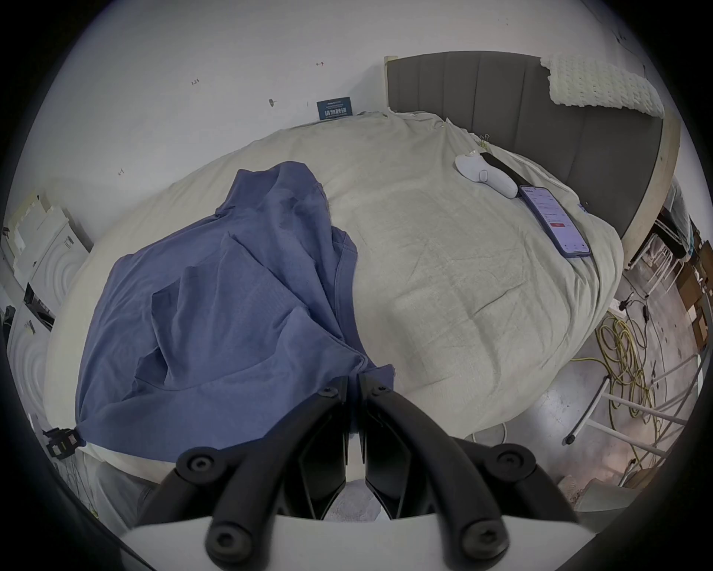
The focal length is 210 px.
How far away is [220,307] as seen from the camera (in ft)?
0.67

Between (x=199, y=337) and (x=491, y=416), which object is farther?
(x=199, y=337)

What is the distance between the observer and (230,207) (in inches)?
12.09

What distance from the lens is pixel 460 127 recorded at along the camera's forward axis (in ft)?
1.56

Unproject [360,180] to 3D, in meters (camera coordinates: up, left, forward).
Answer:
(0.180, -0.007, 0.333)

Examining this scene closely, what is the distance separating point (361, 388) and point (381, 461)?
35 mm

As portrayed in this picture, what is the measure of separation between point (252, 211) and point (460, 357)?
0.34 metres

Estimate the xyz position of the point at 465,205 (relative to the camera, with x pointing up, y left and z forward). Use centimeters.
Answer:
(12.2, -16.5, 28.0)

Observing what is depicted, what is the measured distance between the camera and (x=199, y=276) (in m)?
0.23

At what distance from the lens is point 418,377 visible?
0.16m

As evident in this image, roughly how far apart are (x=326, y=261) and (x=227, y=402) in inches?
6.92

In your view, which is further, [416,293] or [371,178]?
[371,178]

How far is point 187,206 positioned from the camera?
1.368 feet

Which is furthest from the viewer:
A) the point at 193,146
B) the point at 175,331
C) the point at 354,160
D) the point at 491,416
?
the point at 193,146

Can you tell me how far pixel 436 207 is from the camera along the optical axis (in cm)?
28.1

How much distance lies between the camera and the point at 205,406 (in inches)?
6.11

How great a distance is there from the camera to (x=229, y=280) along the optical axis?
0.22 meters

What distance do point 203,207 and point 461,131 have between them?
68.6cm

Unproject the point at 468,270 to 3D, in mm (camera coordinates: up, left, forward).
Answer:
(17, -125, 214)

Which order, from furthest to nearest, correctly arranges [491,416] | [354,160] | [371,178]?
[354,160], [371,178], [491,416]

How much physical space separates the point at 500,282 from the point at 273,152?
0.67 m

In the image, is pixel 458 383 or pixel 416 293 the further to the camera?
pixel 416 293

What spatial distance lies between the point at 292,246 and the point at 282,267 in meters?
0.03
